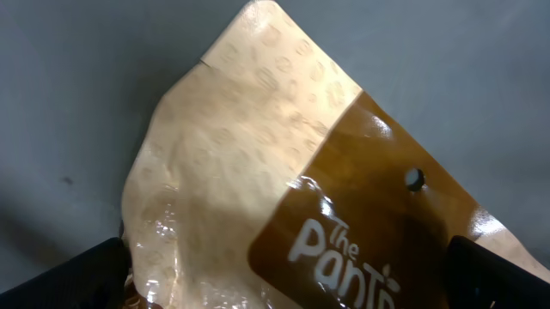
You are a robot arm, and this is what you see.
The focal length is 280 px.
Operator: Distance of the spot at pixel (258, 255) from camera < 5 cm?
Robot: No.
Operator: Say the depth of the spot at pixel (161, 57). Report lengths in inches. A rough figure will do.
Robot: Maybe 3 in.
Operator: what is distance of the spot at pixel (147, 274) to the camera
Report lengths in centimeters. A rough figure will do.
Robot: 8 cm, roughly.
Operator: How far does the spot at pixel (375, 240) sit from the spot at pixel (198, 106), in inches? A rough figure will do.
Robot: Roughly 3 in.
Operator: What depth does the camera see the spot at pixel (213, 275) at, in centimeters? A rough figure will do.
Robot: Roughly 9 cm from the viewpoint.
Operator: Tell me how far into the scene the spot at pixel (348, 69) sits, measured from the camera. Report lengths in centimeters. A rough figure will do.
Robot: I'd say 9 cm.
